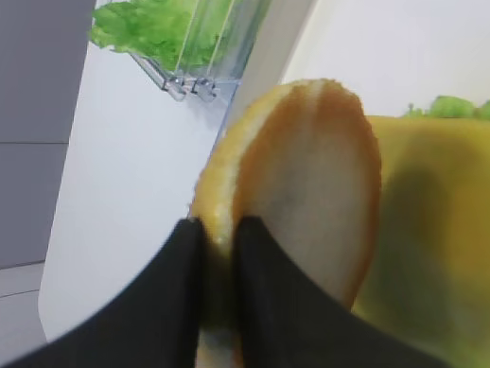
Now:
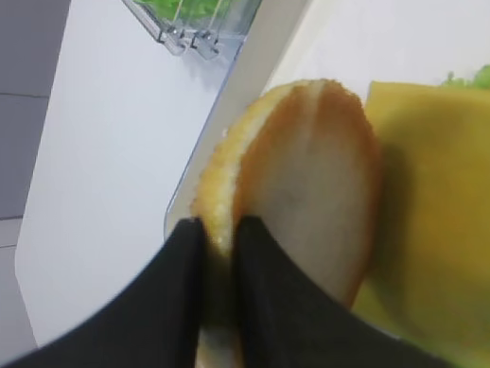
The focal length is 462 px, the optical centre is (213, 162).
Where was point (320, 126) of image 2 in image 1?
moved
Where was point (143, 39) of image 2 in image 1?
[150, 89]
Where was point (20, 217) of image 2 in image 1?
[42, 261]
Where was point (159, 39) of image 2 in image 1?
[163, 87]
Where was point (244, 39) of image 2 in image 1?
[239, 82]
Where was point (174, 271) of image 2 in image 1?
on the gripper
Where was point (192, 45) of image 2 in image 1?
[193, 91]
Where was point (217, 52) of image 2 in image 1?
[214, 96]
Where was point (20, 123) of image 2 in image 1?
[40, 170]
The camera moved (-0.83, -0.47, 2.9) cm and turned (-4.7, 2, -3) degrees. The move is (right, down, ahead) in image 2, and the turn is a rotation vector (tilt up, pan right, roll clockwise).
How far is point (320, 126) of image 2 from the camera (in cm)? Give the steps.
Same point in image 1: it moved, so can't triangulate
Estimated depth ≈ 13.5 cm
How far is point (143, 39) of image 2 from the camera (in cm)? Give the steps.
Same point in image 1: (150, 89)
Lens distortion: small
Without the rotation = (150, 89) rotated by (4.7, -2, 3) degrees = (137, 45)
Disparity in x = 137 - 143 = -6 px, too small to triangulate
Estimated depth ≈ 41.5 cm
